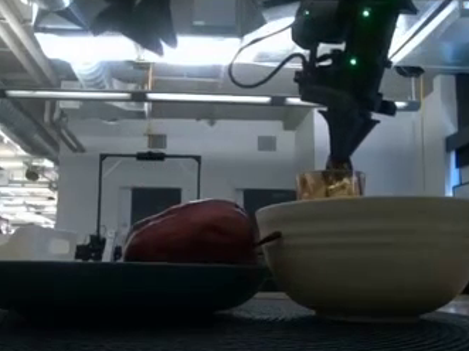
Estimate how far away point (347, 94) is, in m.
0.552
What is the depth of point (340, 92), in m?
0.543
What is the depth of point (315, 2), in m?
0.625
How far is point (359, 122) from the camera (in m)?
0.594
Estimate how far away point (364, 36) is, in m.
0.577
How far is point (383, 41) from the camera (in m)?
0.577
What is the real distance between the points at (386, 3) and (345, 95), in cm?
13.1
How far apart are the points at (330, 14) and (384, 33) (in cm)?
7.4
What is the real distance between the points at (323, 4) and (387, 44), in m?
0.101
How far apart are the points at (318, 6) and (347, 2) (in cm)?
3.9
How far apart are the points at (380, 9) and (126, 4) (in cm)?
32.2
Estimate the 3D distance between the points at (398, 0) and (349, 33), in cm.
6.5
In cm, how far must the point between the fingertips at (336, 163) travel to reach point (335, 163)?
1.0
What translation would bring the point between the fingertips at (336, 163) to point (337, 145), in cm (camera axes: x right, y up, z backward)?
-0.5, 2.2, 2.2
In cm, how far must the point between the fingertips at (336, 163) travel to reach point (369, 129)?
6.2
